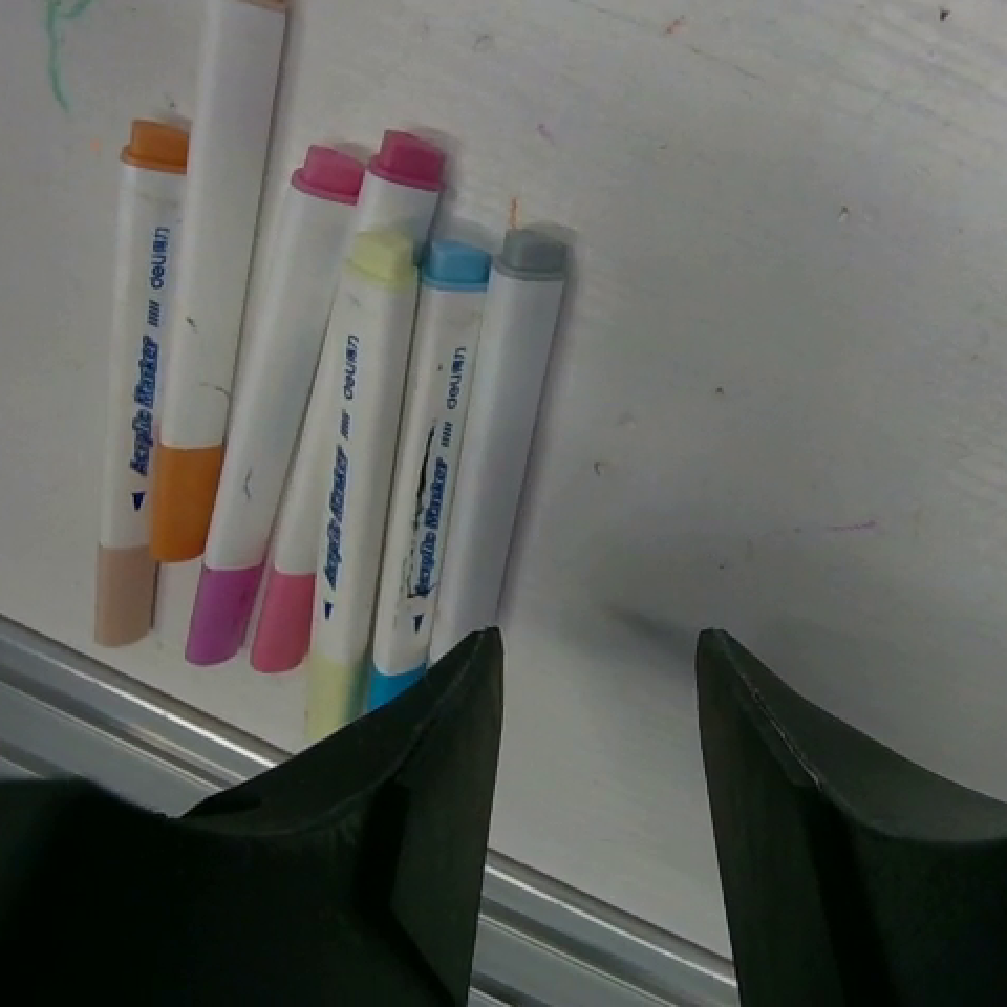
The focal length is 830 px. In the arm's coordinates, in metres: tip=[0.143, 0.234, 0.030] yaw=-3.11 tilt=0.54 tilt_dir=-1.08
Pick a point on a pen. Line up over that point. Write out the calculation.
Pen: at (154, 158)
Spot straight below the gripper: (626, 565)
Gap right in the image ~ -0.088 m
Gap up in the image ~ 0.077 m
Image right, in the arm's axes = (cos(yaw), sin(yaw)) = (cos(-3.11), sin(-3.11)) = (-1.000, -0.032)
Image up, in the arm's axes = (-sin(yaw), cos(yaw)) = (0.032, -1.000)
Move = gap right * image right + gap up * image up = -0.088 * (-1.000, -0.032) + 0.077 * (0.032, -1.000) = (0.090, -0.074) m
New position = tip + move = (0.143, 0.234) + (0.090, -0.074) = (0.233, 0.160) m
Distance to move = sqrt(0.090**2 + (-0.074)**2) = 0.117 m
Lined up before moving (within 0.02 m)? 0.117 >= 0.02, so no
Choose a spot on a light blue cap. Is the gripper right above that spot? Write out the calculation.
Light blue cap: at (456, 263)
Spot straight below the gripper: (626, 565)
Gap right in the image ~ -0.029 m
Gap up in the image ~ 0.059 m
Image right, in the arm's axes = (cos(yaw), sin(yaw)) = (cos(-3.11), sin(-3.11)) = (-1.000, -0.032)
Image up, in the arm's axes = (-sin(yaw), cos(yaw)) = (0.032, -1.000)
Move = gap right * image right + gap up * image up = -0.029 * (-1.000, -0.032) + 0.059 * (0.032, -1.000) = (0.031, -0.058) m
New position = tip + move = (0.143, 0.234) + (0.031, -0.058) = (0.174, 0.176) m
Distance to move = sqrt(0.031**2 + (-0.058)**2) = 0.066 m
Lined up (within 0.02 m)? 0.066 >= 0.02, so no
